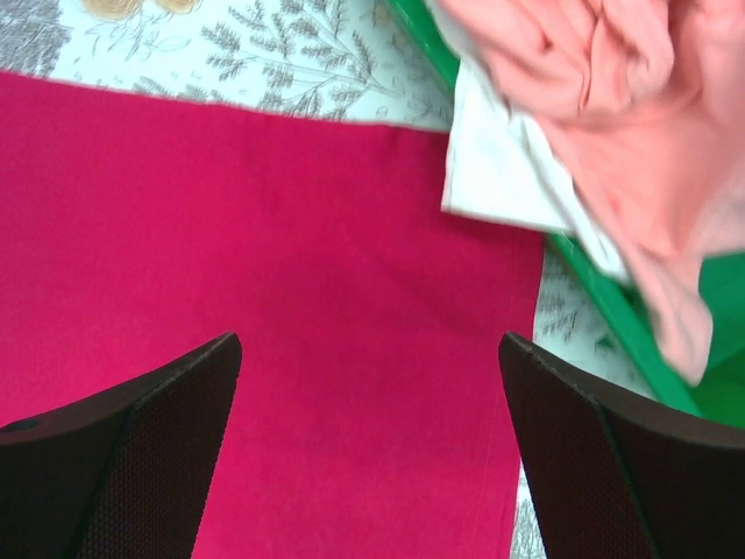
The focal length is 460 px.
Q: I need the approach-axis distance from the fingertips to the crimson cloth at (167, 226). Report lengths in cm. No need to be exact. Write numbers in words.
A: twelve centimetres
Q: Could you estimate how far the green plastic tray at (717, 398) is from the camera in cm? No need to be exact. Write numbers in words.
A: twenty-one centimetres
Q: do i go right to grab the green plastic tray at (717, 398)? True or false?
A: true
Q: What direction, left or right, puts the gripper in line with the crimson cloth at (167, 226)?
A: left
